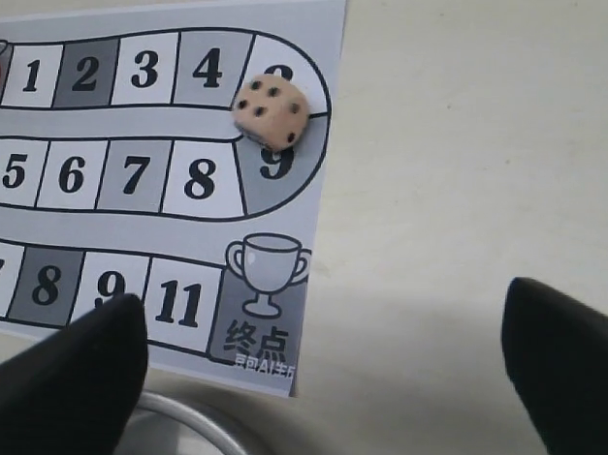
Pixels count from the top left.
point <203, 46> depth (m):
0.282
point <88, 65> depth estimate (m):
0.309
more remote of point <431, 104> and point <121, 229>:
point <121, 229>
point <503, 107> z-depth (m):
0.223
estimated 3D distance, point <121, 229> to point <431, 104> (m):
0.186
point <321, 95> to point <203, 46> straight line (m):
0.083
